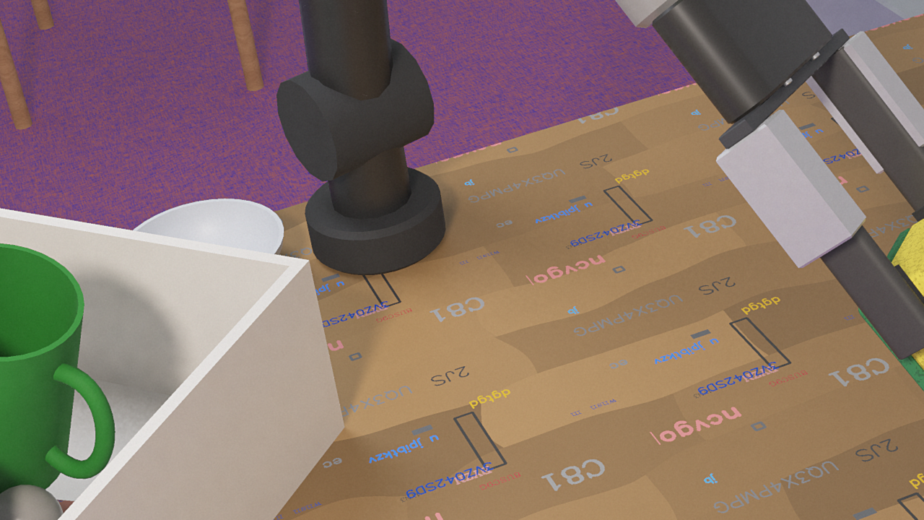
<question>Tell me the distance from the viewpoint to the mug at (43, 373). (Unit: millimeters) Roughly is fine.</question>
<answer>835</answer>
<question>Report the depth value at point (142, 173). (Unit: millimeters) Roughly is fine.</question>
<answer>2536</answer>
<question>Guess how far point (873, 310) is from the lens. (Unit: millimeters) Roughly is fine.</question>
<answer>676</answer>
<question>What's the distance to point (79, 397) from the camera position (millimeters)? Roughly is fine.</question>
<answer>1049</answer>
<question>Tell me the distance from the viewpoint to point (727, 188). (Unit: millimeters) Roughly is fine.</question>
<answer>1160</answer>
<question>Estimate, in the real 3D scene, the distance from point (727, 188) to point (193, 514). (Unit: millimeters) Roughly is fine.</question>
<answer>475</answer>
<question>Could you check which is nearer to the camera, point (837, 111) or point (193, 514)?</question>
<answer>point (837, 111)</answer>
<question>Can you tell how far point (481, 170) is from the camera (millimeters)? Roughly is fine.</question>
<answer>1224</answer>
